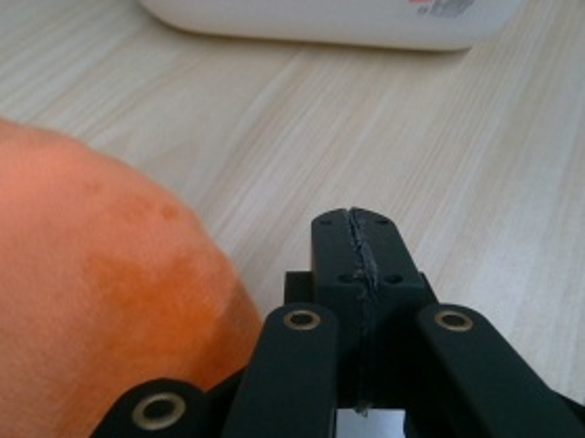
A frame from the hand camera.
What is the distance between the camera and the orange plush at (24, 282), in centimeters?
9.2cm
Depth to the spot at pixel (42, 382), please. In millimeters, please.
87mm
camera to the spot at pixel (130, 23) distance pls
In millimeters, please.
193mm
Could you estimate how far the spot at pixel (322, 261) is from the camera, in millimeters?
88mm
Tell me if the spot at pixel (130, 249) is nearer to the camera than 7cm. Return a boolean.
False
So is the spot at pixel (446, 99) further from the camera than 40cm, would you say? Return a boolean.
False
